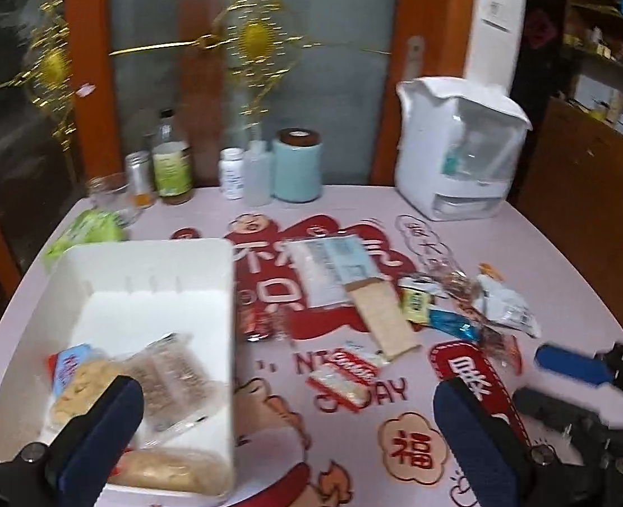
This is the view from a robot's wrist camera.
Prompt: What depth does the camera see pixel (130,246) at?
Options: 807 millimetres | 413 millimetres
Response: 413 millimetres

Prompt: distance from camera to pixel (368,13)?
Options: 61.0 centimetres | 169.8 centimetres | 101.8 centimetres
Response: 61.0 centimetres

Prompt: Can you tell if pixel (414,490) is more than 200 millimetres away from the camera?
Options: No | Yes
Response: Yes

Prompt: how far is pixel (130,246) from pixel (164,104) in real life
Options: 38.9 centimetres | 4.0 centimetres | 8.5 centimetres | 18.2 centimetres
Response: 38.9 centimetres

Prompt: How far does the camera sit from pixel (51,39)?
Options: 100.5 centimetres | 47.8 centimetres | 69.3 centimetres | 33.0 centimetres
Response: 47.8 centimetres

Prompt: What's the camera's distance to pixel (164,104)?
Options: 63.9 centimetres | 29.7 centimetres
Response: 63.9 centimetres

